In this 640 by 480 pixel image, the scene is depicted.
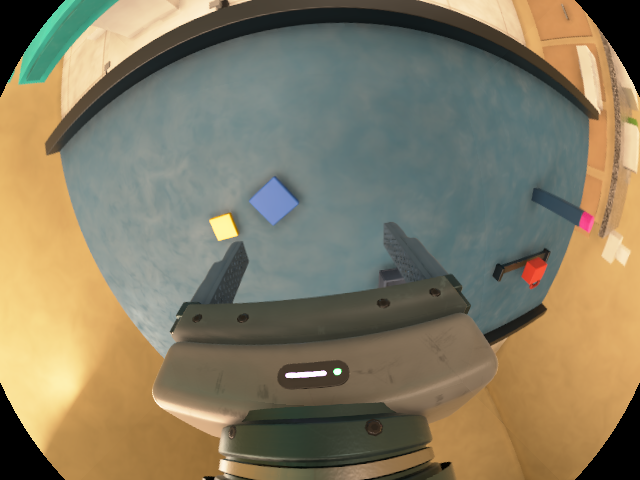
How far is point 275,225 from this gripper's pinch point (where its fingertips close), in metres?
0.127

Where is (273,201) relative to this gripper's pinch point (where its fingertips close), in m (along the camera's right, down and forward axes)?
(-0.052, -0.049, 0.088)

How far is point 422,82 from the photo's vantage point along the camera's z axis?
19.4 cm

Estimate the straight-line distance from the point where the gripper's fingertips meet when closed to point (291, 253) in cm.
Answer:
14.0

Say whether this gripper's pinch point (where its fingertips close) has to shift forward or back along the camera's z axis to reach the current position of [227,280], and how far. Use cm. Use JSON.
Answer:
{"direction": "back", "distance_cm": 4.1}

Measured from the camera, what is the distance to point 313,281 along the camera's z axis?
0.323 metres

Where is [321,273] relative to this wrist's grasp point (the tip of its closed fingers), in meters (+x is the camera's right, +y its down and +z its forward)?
(0.007, 0.048, 0.153)

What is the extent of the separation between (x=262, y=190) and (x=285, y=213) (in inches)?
1.60

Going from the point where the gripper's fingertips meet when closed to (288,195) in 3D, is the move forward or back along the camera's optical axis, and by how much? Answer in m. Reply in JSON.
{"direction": "forward", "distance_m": 0.085}

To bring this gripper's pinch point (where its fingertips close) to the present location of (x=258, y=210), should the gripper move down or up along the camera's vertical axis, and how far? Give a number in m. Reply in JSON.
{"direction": "up", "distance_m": 0.039}

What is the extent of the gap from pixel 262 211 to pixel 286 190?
4.1 centimetres

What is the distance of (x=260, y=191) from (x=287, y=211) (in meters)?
0.042

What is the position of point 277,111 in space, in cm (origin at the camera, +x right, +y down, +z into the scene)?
(-4.9, -14.9, 21.0)

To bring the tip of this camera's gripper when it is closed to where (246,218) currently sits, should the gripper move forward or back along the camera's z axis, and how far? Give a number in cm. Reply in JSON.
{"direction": "forward", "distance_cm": 10.6}

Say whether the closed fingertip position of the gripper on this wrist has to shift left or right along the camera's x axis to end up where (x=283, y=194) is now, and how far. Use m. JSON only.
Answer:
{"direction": "left", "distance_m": 0.039}

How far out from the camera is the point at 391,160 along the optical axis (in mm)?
244

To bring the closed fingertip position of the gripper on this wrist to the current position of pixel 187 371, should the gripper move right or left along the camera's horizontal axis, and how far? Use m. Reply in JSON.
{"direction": "left", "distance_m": 0.036}

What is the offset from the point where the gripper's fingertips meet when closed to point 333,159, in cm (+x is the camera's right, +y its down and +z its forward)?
(2.1, -9.9, 7.7)

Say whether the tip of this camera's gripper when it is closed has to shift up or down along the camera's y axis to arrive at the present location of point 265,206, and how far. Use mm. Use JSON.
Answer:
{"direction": "up", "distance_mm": 44}

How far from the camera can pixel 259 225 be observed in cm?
27.6
